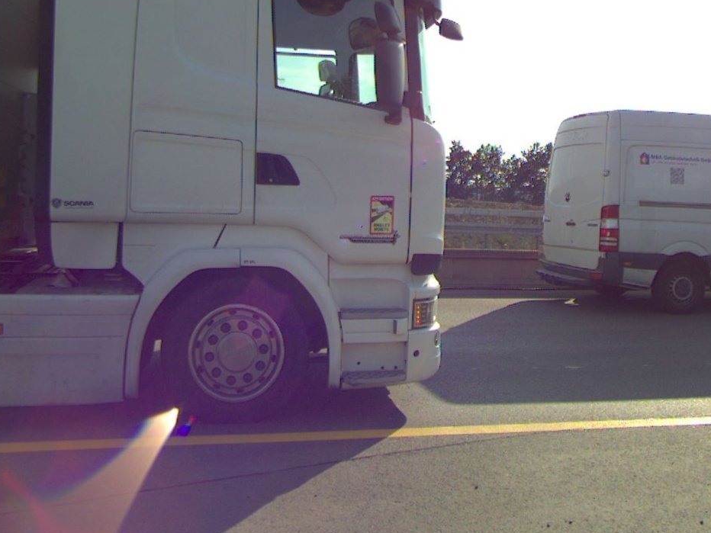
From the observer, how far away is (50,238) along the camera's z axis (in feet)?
15.0

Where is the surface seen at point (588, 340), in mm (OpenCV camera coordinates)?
(2351, 711, 7579)

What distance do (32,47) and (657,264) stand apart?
7.96 meters

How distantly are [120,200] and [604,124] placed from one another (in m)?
6.89

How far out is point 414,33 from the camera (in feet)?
15.6

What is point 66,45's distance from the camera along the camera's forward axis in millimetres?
4352

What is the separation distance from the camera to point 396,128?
16.1 ft

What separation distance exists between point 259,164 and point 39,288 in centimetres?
153

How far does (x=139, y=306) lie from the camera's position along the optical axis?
4576 millimetres

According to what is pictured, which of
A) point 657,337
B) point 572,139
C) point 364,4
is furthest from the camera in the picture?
point 572,139

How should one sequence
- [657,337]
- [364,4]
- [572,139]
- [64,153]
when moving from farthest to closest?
[572,139]
[657,337]
[364,4]
[64,153]

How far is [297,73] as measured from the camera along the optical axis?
475 cm

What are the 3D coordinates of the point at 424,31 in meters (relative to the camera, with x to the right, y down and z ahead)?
(0.46, -1.49, 4.82)

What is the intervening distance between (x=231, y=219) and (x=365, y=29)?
4.83 ft

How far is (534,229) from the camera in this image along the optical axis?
1006cm

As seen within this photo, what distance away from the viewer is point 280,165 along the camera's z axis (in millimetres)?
4701

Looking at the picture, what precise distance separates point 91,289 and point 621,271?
7.14 metres

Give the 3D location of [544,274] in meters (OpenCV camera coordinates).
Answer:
(2.48, 0.09, 9.83)

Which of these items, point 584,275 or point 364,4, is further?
point 584,275

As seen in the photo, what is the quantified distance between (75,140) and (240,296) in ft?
4.32

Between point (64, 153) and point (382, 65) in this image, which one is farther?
point (382, 65)

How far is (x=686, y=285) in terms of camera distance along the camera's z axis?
388 inches

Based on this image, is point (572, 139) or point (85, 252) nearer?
point (85, 252)
